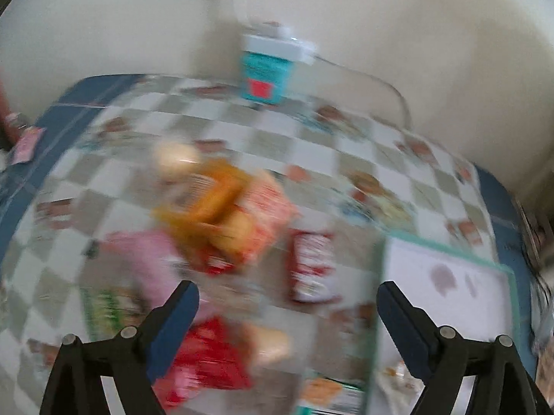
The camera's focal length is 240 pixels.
Am I right that the red pack seen at [312, 266] is wider than 2 cm? (yes/no)
=> Yes.
Tell me which of the pink pack seen at [149, 258] and the red bag is more distant from the lens.
=> pink pack
what is distance of the orange pack seen at [222, 210] to the camera
Use cm. Leave out the unit.
=> 23.0
What distance separates the red bag seen at [207, 362] from the teal-and-white carton seen at [266, 71] in cm? Leave out the unit.
=> 40.0
